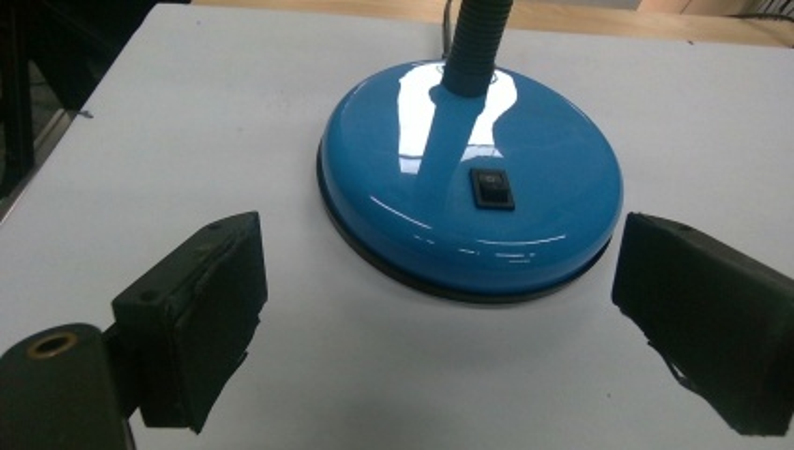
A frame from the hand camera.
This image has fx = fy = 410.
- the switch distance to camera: 0.165 meters.
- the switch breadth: 0.014 meters.
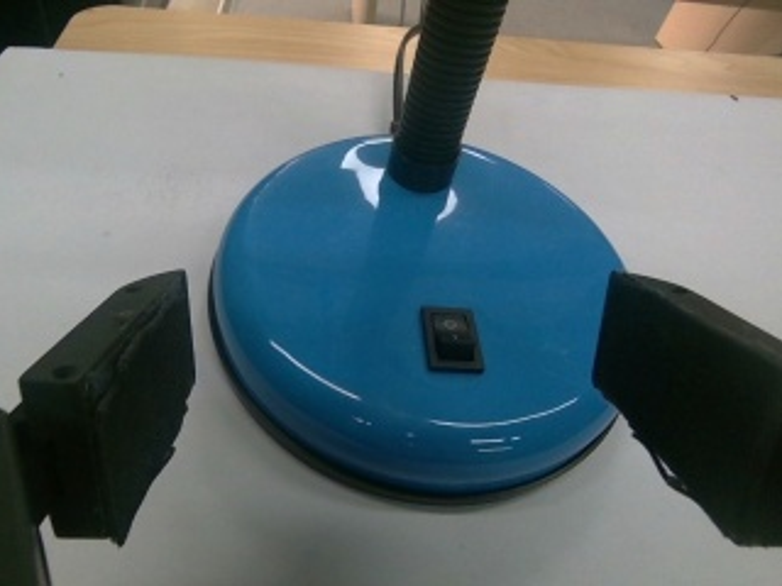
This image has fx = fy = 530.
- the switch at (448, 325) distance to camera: 0.150 meters.
